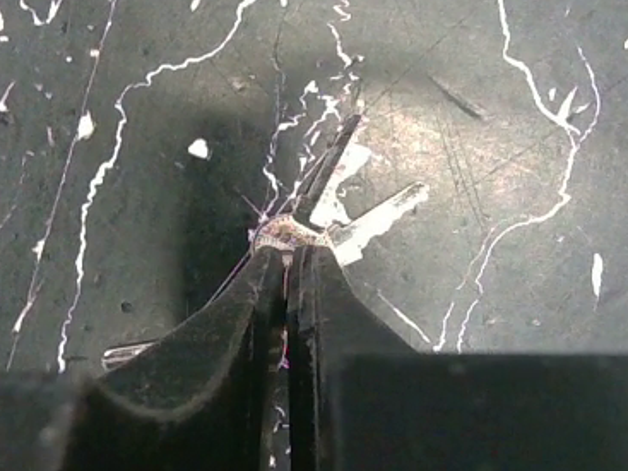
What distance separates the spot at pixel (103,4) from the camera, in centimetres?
15.2 cm
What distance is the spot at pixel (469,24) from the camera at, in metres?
0.156 m
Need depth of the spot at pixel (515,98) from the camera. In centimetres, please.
15.9 cm
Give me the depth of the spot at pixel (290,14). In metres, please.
0.154 m
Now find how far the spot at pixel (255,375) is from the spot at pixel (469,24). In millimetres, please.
100 mm
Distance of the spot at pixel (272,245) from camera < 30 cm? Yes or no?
yes
